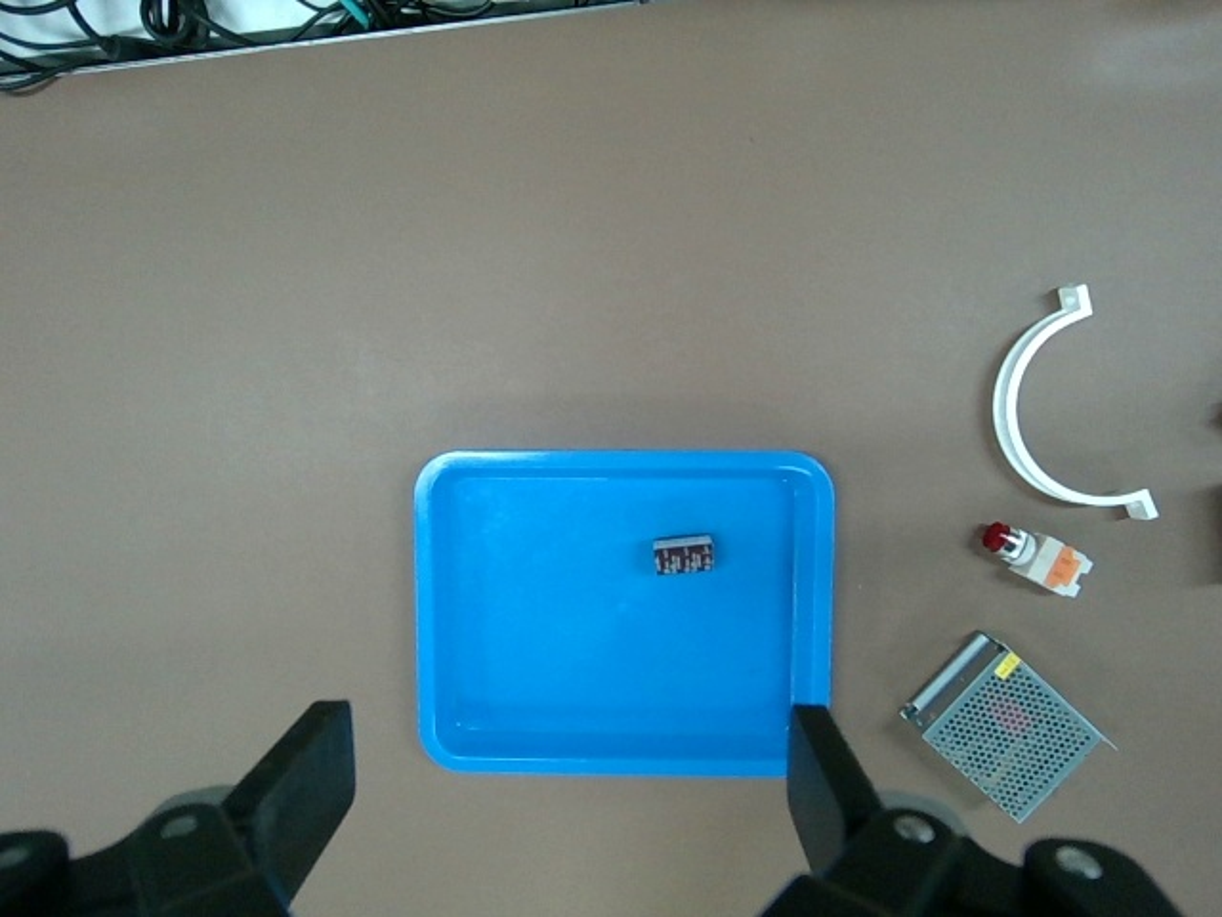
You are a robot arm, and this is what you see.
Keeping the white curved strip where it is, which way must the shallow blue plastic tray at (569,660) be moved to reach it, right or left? Right
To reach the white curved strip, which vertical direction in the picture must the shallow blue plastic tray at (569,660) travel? Up
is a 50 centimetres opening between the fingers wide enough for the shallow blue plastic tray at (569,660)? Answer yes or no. Yes
